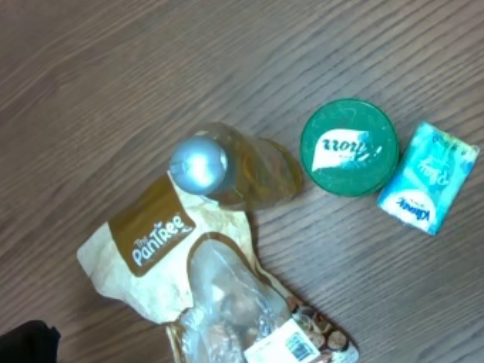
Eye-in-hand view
| the green-lidded jar est. width | 2.5 inches. |
| range to the green-lidded jar | 11.8 inches. |
